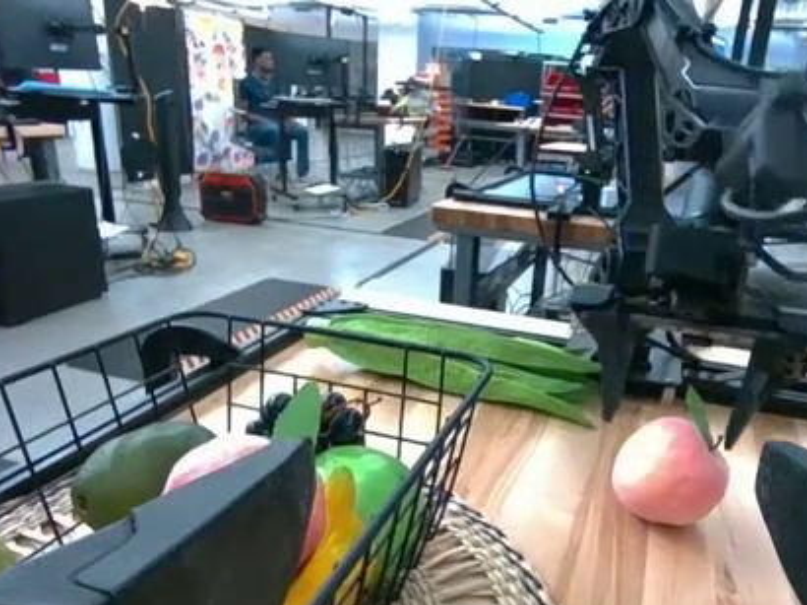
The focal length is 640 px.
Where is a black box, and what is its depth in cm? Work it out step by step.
Pixel: (22, 227)
Edge pixels: (13, 187), (35, 317)
Size in pixels = sqrt((35 - 13)^2 + (317 - 187)^2) = 132 px
Real size ≈ 56.6 cm
Distance from the camera = focal length * real size / size in pixels = 640 * 56.6 / 132 = 274.4 cm
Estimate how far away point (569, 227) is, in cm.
152.4
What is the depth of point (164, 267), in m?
3.62
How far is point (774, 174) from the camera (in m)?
0.41
